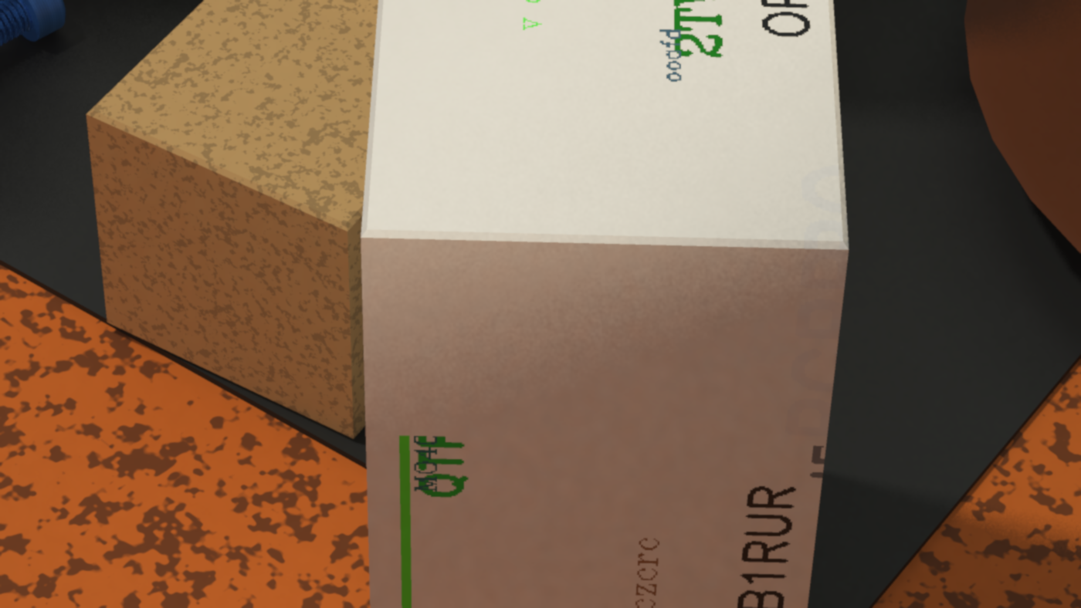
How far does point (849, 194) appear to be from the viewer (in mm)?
663

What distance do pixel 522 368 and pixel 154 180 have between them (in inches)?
4.96

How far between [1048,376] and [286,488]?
0.138m

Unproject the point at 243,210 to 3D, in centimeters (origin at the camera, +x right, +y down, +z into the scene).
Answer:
(-5.0, -1.6, 59.2)

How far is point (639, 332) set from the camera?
0.490 metres

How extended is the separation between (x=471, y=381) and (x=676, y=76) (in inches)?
2.06

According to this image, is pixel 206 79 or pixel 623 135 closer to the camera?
pixel 623 135

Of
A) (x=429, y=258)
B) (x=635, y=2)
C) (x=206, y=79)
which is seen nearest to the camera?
(x=429, y=258)

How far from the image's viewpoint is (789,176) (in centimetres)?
48.6

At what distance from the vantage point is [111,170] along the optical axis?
0.605m

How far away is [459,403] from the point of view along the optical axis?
1.644 feet

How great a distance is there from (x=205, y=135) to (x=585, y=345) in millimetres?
125

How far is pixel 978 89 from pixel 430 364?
0.198 metres

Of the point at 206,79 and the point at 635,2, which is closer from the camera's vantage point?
the point at 635,2

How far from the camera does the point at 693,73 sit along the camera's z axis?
501 millimetres

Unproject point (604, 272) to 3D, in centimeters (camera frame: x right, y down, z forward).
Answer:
(0.9, -0.4, 48.2)

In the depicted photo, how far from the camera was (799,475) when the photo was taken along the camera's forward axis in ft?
1.677

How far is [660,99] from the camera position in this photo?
497mm

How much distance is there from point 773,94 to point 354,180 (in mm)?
110

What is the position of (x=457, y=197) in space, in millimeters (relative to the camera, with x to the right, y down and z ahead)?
(-11, -15, 482)

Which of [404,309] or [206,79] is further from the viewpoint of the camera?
[206,79]

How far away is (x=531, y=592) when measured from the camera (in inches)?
20.92

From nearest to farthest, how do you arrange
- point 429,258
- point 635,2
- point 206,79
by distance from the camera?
point 429,258 < point 635,2 < point 206,79
